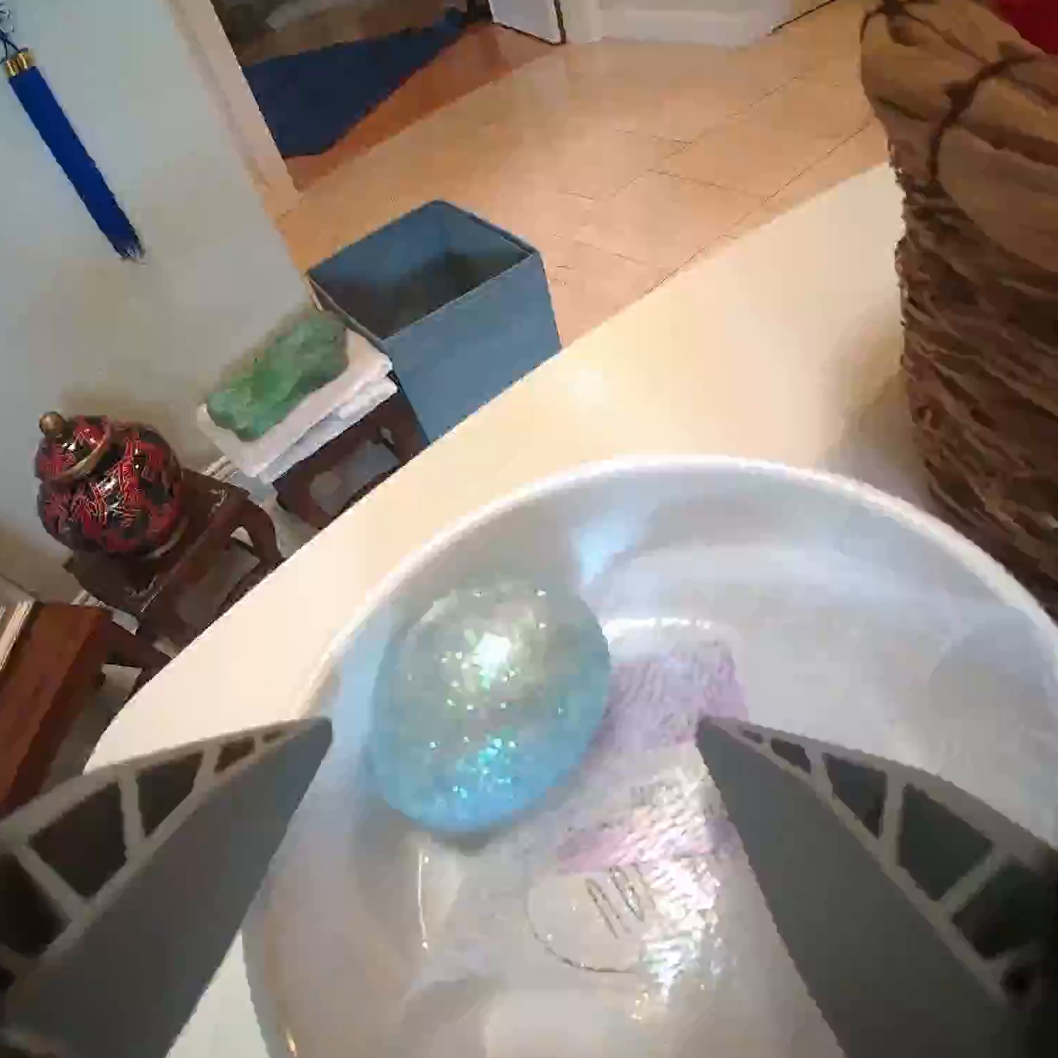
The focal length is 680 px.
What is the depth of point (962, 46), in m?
0.09
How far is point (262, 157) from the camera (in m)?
2.28
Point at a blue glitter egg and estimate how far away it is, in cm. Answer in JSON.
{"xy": [489, 704], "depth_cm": 12.0}
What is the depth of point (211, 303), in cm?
114.7
